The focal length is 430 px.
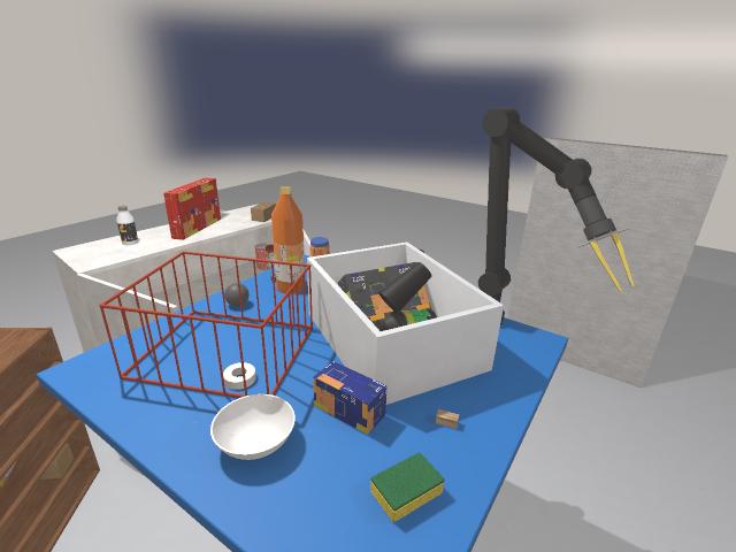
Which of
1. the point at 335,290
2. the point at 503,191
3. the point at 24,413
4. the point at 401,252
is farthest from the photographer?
the point at 24,413

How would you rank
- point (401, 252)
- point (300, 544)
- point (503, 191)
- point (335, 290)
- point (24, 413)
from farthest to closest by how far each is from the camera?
point (24, 413) > point (401, 252) > point (503, 191) > point (335, 290) > point (300, 544)

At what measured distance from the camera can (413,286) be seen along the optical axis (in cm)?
95.5

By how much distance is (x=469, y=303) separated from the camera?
991mm

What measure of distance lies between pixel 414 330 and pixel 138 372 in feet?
1.910

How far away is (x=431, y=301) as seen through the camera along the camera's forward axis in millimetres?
1139

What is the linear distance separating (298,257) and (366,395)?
22.60 inches

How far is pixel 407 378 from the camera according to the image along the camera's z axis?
0.868 m

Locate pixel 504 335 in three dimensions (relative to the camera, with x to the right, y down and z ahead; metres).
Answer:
(0.353, 0.153, 1.115)

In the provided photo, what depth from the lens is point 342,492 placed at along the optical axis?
2.254 feet

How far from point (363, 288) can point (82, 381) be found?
0.643 metres

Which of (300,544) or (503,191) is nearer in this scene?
(300,544)

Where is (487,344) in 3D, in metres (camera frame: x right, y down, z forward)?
(0.259, 0.149, 0.936)

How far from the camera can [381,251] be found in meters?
1.187

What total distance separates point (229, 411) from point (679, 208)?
214.5 centimetres

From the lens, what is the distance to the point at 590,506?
170.2cm

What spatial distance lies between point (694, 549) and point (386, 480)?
1600 millimetres

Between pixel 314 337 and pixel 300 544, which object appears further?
pixel 314 337

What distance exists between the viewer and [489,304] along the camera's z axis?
0.929 m

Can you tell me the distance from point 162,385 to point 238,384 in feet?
0.533

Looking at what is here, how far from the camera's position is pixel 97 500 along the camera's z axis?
1.668m

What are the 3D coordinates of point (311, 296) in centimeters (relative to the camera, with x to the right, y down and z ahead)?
(-14.2, 5.0, 107.6)
